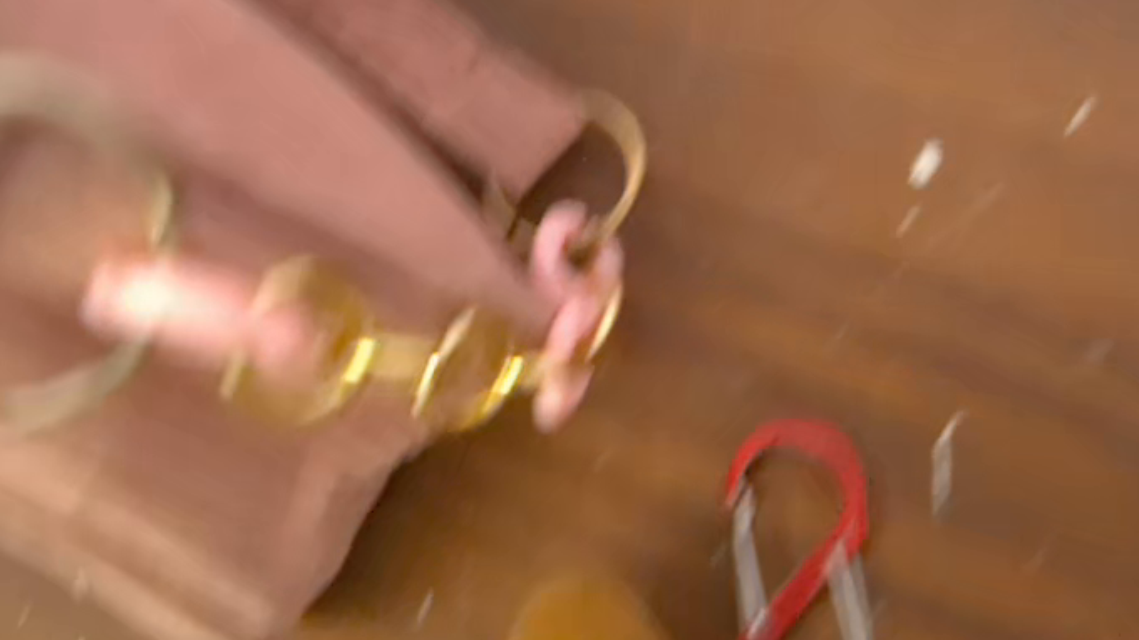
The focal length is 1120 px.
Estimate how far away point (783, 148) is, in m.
0.229
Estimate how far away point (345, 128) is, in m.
0.199
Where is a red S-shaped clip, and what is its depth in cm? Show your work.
Position in the image: (834, 568)
Edges: (740, 611), (868, 599)
Size in pixels = sqrt((868 - 740)^2 + (611 - 599)^2) = 129 px
True size ≈ 2.2 cm
Distance from the camera = focal length * true size / size in pixels = 1120 * 2.2 / 129 = 19.1 cm
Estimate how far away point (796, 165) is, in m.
0.226
